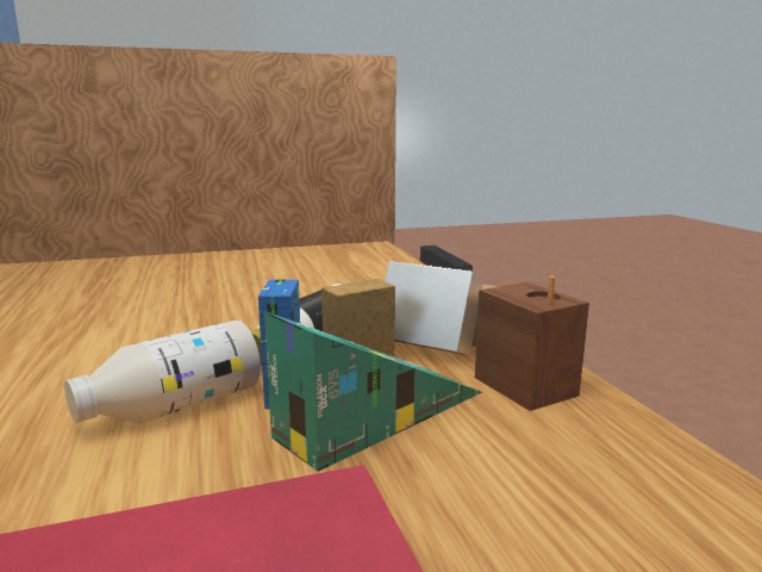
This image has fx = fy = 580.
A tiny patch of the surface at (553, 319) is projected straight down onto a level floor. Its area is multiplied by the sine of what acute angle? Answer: 0 degrees
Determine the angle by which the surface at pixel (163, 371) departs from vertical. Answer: 31 degrees
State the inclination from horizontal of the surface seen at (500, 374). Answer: 90 degrees
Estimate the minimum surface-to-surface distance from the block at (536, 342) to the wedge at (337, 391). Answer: 1 centimetre
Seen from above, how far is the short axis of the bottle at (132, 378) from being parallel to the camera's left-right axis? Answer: 49 degrees
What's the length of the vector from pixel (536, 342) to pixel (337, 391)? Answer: 16 centimetres
